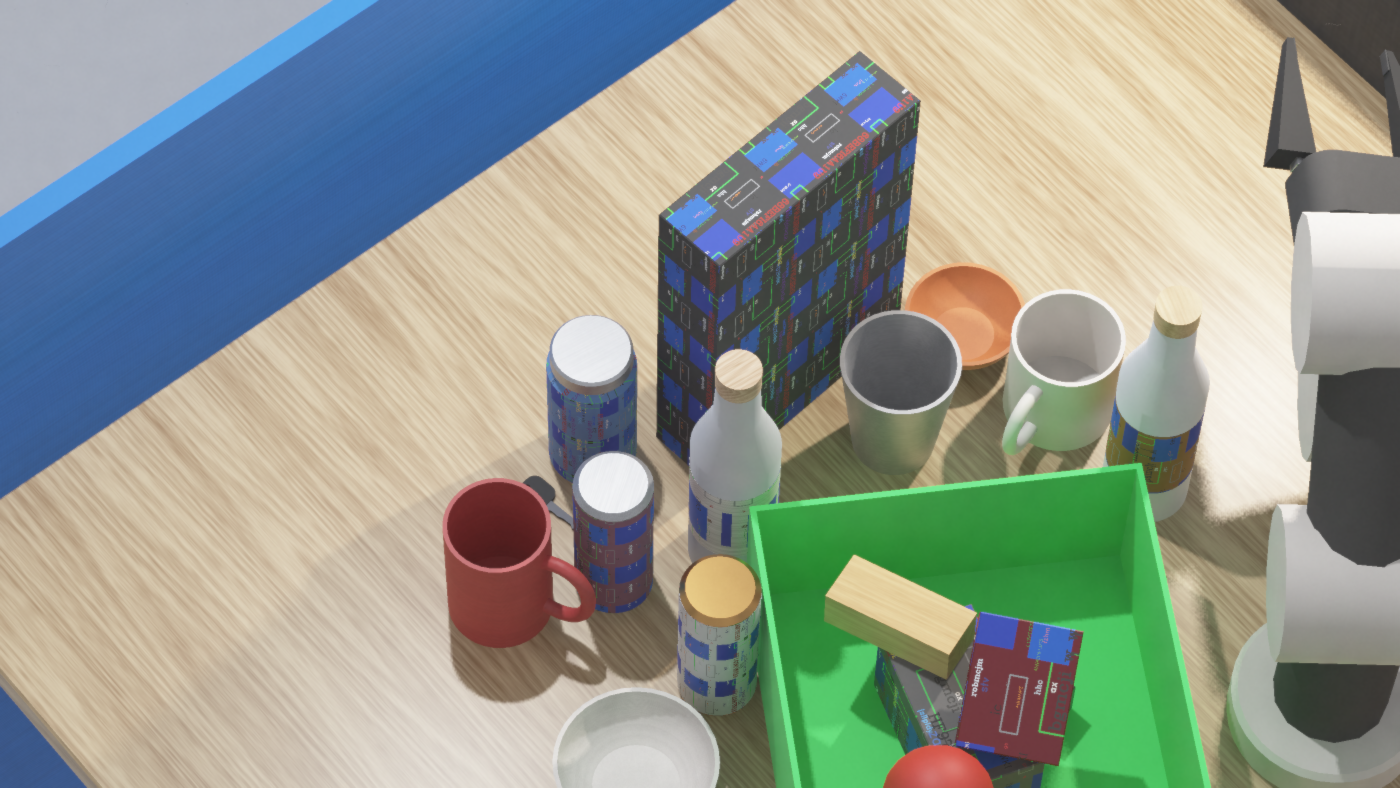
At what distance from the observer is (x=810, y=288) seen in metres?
2.99

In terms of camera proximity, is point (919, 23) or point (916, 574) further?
point (919, 23)

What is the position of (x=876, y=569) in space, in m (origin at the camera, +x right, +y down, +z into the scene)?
(0.115, 0.114, 2.952)

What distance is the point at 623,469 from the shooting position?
9.674 feet

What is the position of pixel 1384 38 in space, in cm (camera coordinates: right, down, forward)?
(48.7, -25.3, 322.5)

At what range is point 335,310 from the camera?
3166 mm

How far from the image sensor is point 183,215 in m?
3.12

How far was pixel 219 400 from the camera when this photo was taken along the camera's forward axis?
312.7 centimetres

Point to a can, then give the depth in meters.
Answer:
(718,634), 2.904 meters

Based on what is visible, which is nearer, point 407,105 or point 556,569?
point 556,569

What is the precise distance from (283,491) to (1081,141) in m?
0.63

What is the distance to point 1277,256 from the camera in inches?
125.99

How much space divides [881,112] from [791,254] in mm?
109

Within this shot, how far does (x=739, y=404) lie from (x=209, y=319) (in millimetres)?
522

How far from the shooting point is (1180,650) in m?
2.90

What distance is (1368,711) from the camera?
2934mm

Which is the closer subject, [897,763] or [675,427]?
[897,763]

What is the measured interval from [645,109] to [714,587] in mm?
485
